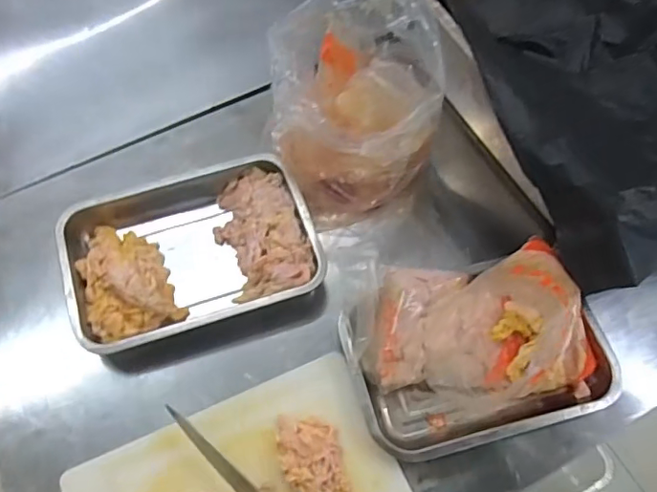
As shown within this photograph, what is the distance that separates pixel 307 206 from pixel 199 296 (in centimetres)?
18.4

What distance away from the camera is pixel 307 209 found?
70.3 centimetres

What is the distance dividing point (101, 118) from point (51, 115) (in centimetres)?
7.4

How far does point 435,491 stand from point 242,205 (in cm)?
42.4

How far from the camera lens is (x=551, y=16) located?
0.842 m

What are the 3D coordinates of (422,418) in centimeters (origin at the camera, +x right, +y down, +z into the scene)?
(10.9, 20.4, 62.6)

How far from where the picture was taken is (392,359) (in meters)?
0.600

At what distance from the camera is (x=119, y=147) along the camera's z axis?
799 millimetres

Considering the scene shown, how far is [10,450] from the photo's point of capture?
58.7 cm

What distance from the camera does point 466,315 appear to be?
2.054 feet

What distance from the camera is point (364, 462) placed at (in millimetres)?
591

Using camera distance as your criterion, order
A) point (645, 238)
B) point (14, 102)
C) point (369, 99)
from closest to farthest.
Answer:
point (645, 238)
point (369, 99)
point (14, 102)

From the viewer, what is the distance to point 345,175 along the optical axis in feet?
2.344

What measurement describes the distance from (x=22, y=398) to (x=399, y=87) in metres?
0.594

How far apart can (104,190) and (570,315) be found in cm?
62.4

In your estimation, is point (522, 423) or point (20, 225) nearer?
point (522, 423)

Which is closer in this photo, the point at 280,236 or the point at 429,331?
the point at 429,331

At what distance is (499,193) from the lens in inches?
32.26

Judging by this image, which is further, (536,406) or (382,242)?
(382,242)

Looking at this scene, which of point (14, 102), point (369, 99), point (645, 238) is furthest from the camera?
point (14, 102)

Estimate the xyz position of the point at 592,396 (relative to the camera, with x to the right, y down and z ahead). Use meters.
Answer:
(0.308, 0.179, 0.635)

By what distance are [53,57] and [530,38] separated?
2.503ft

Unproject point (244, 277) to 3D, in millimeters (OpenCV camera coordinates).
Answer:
(-111, 43, 704)
